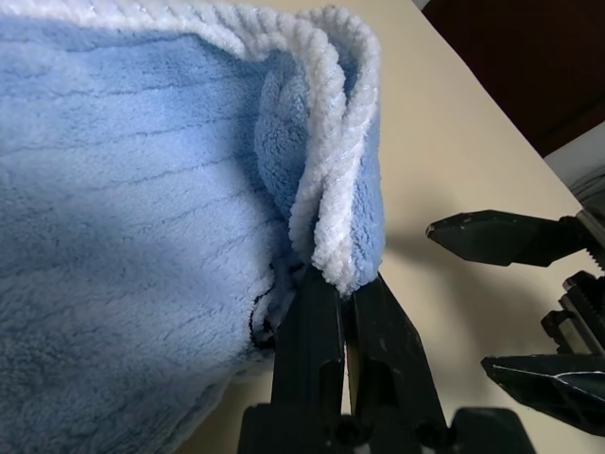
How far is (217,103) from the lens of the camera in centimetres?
14.7

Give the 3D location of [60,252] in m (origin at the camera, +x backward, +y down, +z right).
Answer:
(-0.105, 0.006, -0.069)

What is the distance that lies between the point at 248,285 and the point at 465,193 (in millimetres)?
287

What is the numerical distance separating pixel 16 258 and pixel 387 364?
99mm

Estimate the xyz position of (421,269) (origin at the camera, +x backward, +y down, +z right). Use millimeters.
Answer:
(-241, 25, 77)

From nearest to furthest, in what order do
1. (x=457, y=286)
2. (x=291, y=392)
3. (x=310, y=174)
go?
1. (x=291, y=392)
2. (x=310, y=174)
3. (x=457, y=286)

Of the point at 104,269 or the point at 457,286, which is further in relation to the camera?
the point at 457,286

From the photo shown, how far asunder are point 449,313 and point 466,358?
0.092 ft

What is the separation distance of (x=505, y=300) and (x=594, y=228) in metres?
0.114

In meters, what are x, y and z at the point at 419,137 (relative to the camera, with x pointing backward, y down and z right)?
(-0.353, -0.088, 0.111)

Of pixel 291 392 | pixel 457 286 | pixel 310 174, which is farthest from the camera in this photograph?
pixel 457 286

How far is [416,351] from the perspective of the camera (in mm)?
74

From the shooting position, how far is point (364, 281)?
91 millimetres

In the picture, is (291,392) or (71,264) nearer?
(291,392)

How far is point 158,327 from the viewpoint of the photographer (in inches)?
4.11

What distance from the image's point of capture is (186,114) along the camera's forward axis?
14.3cm

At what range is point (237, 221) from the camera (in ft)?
0.434

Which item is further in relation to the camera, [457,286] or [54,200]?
[457,286]

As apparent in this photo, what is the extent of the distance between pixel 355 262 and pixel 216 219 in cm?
6.0

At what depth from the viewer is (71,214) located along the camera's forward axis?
11.0 centimetres

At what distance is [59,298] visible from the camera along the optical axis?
9.9 cm

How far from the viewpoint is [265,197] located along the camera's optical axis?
0.142 metres

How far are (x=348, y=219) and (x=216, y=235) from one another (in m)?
0.053
